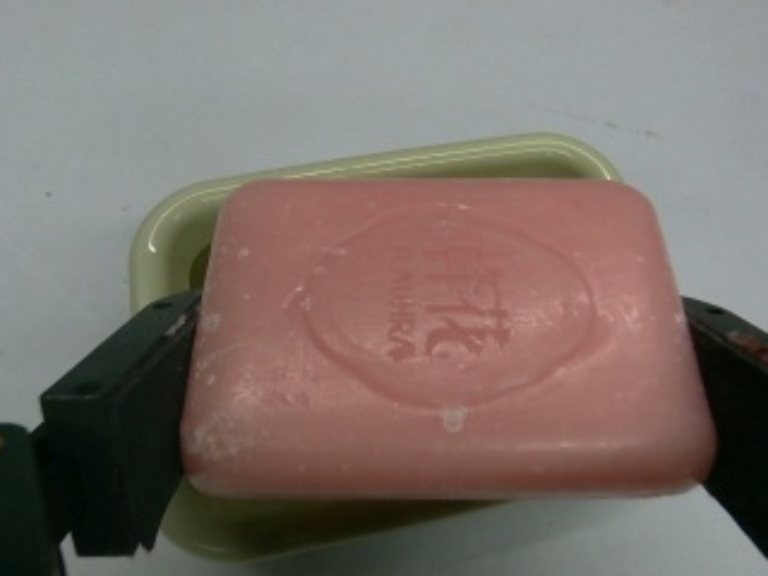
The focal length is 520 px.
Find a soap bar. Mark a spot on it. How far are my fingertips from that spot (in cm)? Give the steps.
Where the fingertips would meet: pixel (424, 318), depth ≈ 11.2 cm
Soap bar: pixel (445, 354), depth ≈ 7.3 cm
Ahead = object depth - fingertip depth = 7.3 - 11.2 = -3.9 cm
Right of the fingertips ≈ -0.1 cm
Down from the fingertips ≈ 0.3 cm
Total distance = √(ahead² + right² + down²) = √((-3.9)² + (-0.1)² + 0.3²) = 3.9 cm
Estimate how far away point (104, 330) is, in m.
0.142
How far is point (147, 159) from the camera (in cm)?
16.4
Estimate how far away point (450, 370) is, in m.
0.072
